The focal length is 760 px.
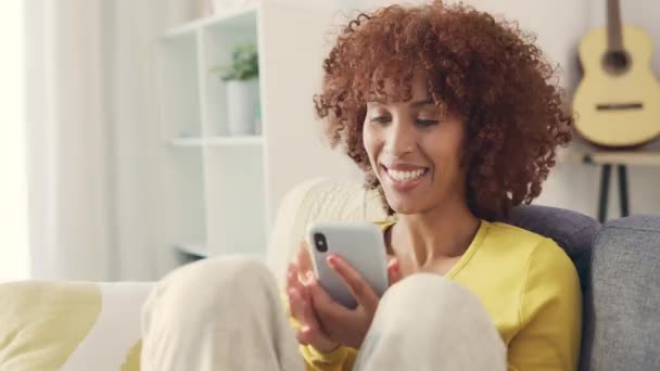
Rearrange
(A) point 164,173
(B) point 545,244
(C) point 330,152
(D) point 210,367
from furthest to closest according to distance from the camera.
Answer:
(A) point 164,173, (C) point 330,152, (B) point 545,244, (D) point 210,367

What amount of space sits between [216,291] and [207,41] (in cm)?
170

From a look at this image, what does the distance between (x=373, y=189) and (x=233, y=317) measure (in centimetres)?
58

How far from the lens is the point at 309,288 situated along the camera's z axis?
98 centimetres

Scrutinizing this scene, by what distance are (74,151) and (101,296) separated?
137 centimetres

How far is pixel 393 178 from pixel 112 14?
1.78 meters

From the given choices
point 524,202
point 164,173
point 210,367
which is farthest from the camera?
point 164,173

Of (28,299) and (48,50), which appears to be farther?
(48,50)

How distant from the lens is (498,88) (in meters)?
1.03

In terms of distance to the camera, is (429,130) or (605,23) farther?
(605,23)

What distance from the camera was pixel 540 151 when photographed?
3.59 ft

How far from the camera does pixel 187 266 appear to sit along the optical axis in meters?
0.82

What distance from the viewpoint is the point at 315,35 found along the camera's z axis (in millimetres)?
2141

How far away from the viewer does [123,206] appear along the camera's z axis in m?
2.56

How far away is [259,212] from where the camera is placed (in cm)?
247

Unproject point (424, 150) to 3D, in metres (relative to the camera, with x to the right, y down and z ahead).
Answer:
(0.13, -0.05, 1.03)

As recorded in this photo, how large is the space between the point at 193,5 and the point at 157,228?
80 cm

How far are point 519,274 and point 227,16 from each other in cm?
148

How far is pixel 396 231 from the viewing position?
117cm

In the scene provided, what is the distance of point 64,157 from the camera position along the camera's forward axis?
2.41 meters

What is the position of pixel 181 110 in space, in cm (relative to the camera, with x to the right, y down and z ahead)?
(-52, -27, 267)

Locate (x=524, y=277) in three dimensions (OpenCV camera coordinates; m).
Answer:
(0.24, 0.11, 0.93)

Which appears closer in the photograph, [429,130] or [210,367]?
[210,367]
